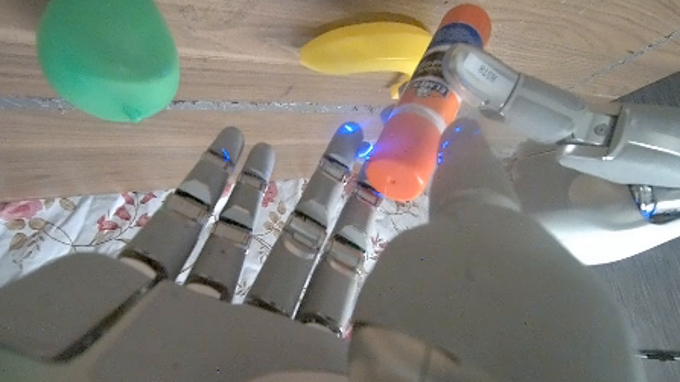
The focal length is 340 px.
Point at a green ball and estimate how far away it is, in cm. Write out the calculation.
Pixel: (105, 44)
Opposite edges: (45, 75), (162, 17)
Apparent size = √((162 - 45)² + (75 - 17)²) = 131 px
Real size ≈ 6.6 cm
Distance from the camera = focal length × real size / apparent size = 340 × 6.6 / 131 = 17.1 cm
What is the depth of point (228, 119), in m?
0.391
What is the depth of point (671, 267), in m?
1.386
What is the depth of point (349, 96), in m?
0.407
